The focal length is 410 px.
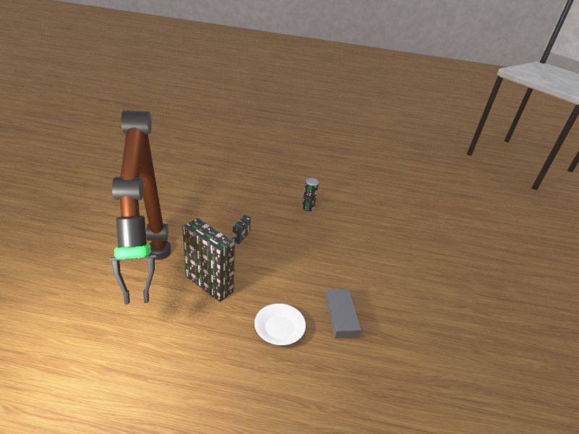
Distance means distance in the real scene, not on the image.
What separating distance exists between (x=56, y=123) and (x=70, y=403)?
5.187 feet

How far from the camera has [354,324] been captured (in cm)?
120.1

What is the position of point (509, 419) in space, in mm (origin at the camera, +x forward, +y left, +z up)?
(1049, -559, -517)

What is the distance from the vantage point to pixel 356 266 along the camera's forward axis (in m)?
1.451

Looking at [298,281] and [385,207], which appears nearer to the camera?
[298,281]

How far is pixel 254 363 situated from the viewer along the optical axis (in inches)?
43.52

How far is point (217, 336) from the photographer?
1.162 metres

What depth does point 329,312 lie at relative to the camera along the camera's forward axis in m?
1.261

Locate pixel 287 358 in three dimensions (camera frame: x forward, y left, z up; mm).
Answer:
(1128, 5, -387)

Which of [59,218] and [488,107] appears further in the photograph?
[488,107]

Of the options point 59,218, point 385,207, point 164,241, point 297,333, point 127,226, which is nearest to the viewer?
point 127,226

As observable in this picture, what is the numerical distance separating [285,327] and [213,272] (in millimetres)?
266

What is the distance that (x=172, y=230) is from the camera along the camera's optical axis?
150.9 cm

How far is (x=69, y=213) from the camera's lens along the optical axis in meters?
1.527

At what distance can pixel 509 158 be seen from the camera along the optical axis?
89.78 inches

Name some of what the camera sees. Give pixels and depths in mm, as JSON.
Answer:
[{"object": "box", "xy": [342, 314], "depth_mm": 1227}, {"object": "plate", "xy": [279, 324], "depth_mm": 1212}]

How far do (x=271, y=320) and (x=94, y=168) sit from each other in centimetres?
110.0

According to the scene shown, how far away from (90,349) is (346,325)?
27.55 inches
